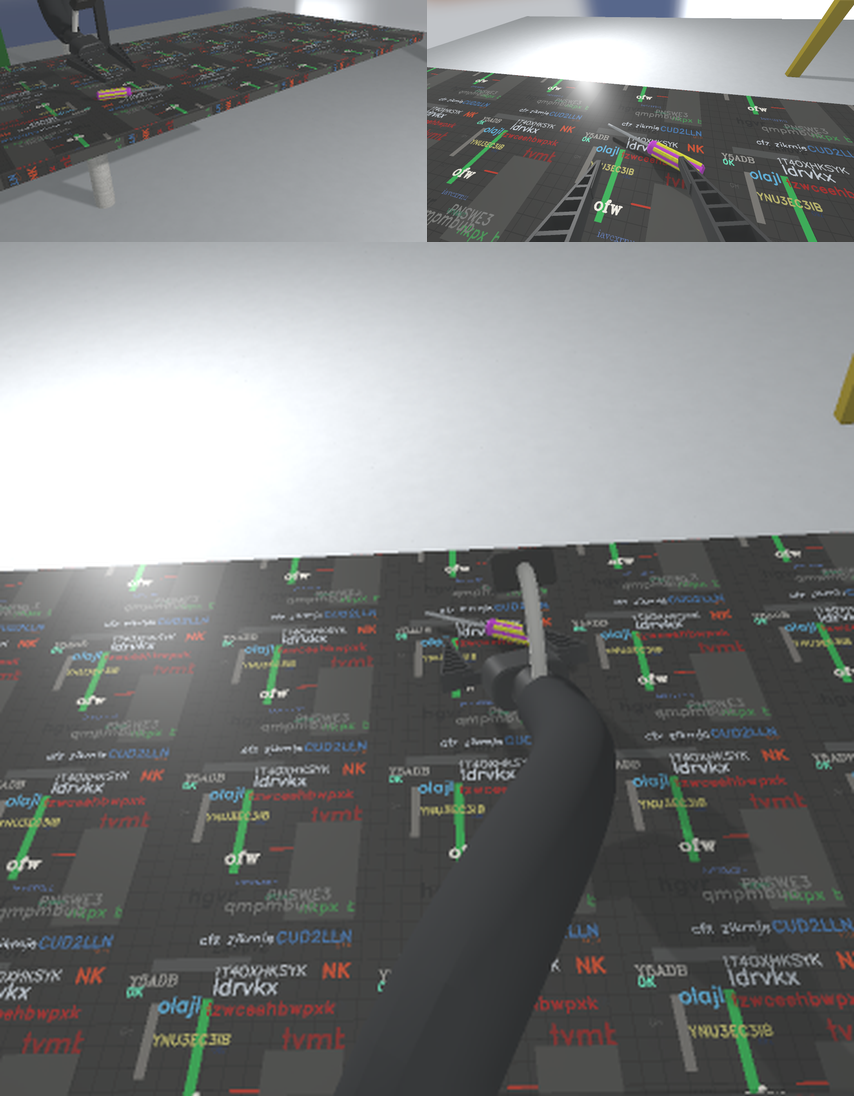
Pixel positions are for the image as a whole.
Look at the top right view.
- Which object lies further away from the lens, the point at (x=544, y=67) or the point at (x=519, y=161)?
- The point at (x=544, y=67).
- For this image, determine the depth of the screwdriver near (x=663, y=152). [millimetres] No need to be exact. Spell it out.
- Two hundred nine millimetres.
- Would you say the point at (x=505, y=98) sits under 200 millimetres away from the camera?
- No.
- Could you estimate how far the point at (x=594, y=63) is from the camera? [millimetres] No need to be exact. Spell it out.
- Two thousand one hundred ninety-six millimetres.
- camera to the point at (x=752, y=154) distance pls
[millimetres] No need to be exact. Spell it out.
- Two hundred twenty-six millimetres.
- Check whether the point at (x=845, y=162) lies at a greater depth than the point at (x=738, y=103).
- No.
